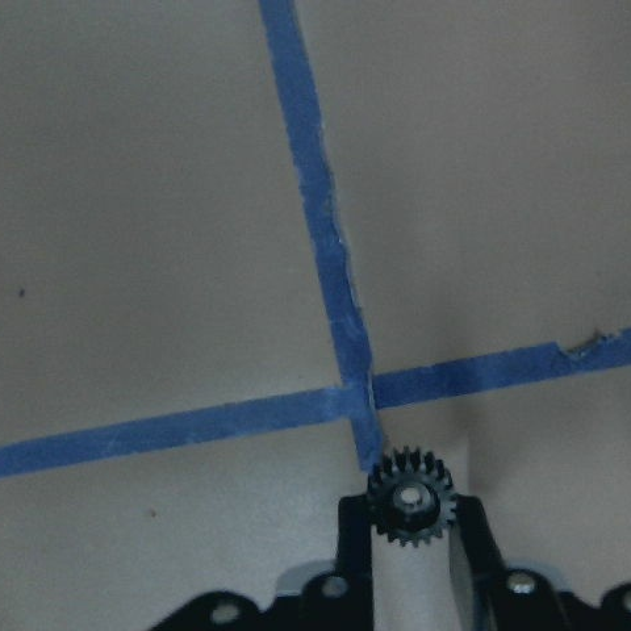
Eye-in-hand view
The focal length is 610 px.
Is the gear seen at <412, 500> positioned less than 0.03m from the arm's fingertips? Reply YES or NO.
YES

